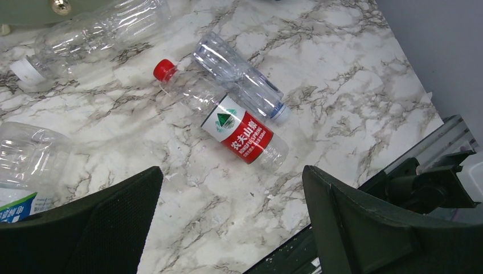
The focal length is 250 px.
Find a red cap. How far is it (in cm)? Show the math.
Location: (165, 69)
Endpoints: (157, 79), (171, 62)
Size in pixels = sqrt((171 - 157)**2 + (79 - 62)**2) = 22 px
True size ~ 3.1 cm
Distance from the camera = focal length * true size / size in pixels = 250 * 3.1 / 22 = 35.2 cm
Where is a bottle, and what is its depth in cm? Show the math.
Location: (230, 124)
Endpoints: (159, 62), (279, 166)
Size in pixels = sqrt((279 - 159)**2 + (166 - 62)**2) = 159 px
True size ~ 22.6 cm
Distance from the camera = focal length * true size / size in pixels = 250 * 22.6 / 159 = 35.5 cm
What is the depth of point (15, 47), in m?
0.330
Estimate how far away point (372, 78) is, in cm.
54.5
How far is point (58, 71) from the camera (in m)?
0.330
